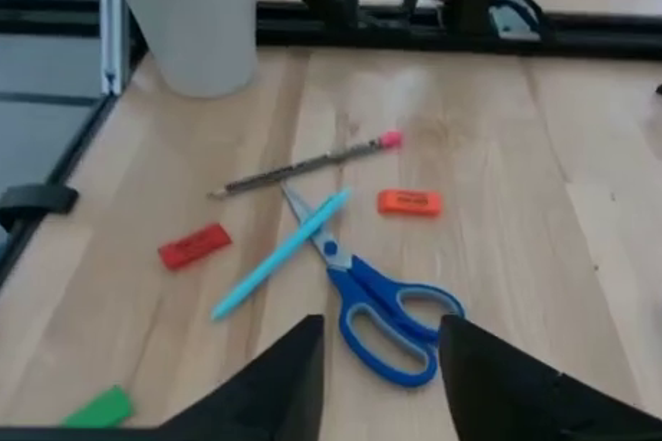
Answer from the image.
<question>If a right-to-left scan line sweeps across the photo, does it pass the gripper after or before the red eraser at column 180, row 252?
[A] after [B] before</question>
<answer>B</answer>
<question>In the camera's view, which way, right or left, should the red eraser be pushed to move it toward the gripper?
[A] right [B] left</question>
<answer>A</answer>
